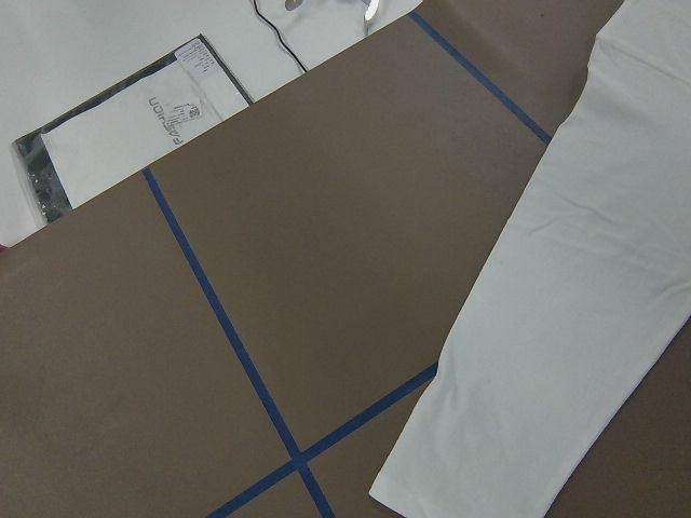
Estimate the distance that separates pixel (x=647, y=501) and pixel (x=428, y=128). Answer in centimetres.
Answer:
The real-world distance between pixel (x=647, y=501) and pixel (x=428, y=128) is approximately 42.1cm.
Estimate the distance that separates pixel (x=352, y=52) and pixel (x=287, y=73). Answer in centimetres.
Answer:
The real-world distance between pixel (x=352, y=52) and pixel (x=287, y=73) is approximately 17.5cm.
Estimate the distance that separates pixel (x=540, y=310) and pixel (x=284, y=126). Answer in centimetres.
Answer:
The real-world distance between pixel (x=540, y=310) and pixel (x=284, y=126) is approximately 36.4cm.
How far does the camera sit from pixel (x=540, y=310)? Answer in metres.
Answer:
The distance from the camera to pixel (x=540, y=310) is 0.479m.
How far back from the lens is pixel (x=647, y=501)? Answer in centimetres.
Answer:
Pixel (x=647, y=501) sits 40.5cm from the camera.
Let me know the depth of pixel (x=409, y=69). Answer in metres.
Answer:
Pixel (x=409, y=69) is at a depth of 0.625m.
